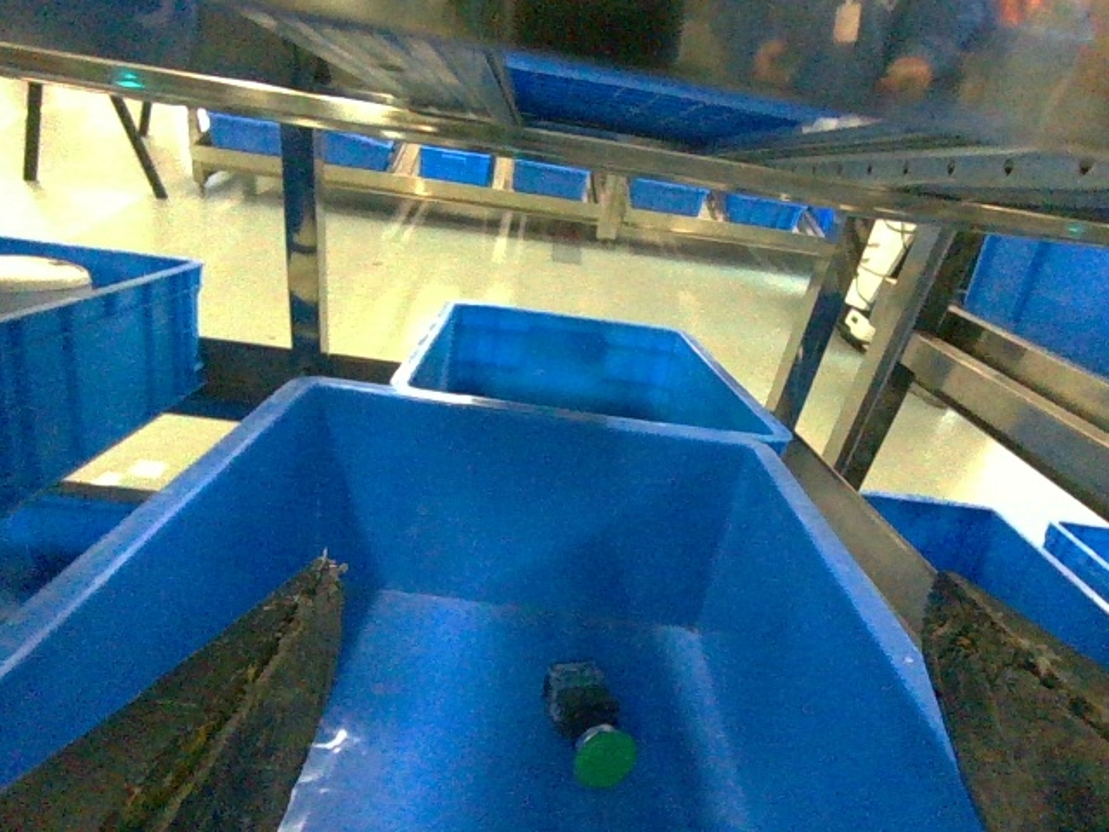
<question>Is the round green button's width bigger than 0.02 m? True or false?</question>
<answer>True.</answer>
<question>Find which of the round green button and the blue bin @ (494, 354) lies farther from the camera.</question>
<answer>The blue bin, by depth.</answer>
